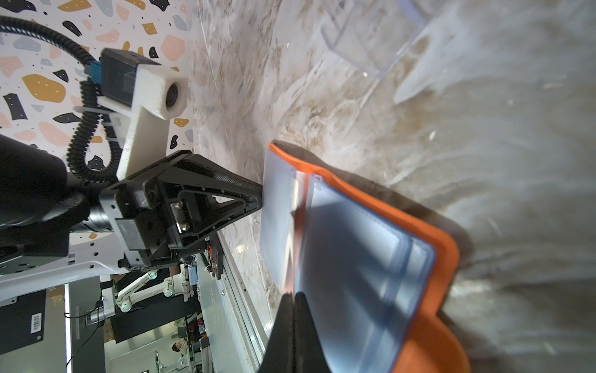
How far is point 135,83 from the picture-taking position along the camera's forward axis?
0.144 metres

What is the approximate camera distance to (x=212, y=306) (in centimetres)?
55.2

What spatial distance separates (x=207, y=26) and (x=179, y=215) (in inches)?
11.95

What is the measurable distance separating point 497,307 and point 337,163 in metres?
0.078

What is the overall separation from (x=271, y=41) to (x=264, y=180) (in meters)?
0.104

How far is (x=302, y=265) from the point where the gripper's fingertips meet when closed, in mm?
40

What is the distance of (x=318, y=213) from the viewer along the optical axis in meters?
0.118

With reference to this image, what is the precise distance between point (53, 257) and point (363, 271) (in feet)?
0.936

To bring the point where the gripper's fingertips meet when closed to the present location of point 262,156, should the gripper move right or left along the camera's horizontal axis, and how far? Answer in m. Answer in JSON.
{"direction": "left", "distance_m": 0.030}

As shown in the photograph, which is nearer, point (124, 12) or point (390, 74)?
point (390, 74)

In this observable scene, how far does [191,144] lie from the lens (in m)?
0.670

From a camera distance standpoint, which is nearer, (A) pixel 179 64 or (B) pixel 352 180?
(B) pixel 352 180

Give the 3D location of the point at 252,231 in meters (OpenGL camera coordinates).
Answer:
(-0.049, -0.051, -0.242)

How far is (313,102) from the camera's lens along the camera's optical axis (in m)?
0.127

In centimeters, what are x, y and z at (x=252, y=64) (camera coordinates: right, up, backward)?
(-4.0, 10.7, -19.9)

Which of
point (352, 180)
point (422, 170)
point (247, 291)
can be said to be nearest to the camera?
point (422, 170)

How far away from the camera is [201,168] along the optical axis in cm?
19.1

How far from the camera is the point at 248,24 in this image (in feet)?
0.646

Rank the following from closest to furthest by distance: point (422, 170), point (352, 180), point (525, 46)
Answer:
point (525, 46) → point (422, 170) → point (352, 180)

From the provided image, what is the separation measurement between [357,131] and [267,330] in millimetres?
226

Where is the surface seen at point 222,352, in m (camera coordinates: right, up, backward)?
(-0.169, -0.366, -0.488)

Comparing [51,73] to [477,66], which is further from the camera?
[51,73]

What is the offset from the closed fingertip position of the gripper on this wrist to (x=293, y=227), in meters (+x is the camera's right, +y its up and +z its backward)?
(0.000, 0.024, -0.046)

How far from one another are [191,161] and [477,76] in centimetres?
19.7

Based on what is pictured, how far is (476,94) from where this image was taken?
0.062 metres

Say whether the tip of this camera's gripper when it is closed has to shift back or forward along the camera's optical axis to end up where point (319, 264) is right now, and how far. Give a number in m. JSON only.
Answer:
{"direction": "forward", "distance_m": 0.025}

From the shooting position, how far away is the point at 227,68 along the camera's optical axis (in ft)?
0.869
